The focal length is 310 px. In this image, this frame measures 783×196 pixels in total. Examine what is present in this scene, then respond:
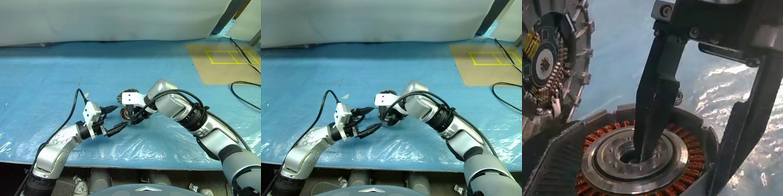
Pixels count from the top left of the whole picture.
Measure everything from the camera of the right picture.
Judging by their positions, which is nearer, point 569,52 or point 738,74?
point 569,52

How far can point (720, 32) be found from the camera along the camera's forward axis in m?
0.129

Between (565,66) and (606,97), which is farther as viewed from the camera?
(606,97)

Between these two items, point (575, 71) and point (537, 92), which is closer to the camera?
point (537, 92)

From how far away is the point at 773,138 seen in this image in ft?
0.845

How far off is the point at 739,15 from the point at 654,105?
5.9 cm

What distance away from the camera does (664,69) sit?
6.01 inches

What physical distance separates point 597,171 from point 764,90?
8.9 centimetres

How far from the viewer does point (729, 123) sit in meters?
0.143

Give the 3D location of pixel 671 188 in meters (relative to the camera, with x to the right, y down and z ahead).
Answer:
(0.010, 0.045, 0.150)

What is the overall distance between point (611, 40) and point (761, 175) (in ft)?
0.705

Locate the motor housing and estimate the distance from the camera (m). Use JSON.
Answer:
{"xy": [634, 176], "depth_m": 0.154}

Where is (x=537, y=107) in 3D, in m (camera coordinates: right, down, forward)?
(-0.058, 0.005, 0.155)

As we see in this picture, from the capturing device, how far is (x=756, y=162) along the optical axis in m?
0.230

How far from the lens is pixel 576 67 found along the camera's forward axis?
180 mm

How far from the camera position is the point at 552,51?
15.7cm

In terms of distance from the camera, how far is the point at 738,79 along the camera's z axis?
326mm

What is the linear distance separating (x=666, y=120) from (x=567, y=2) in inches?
3.07
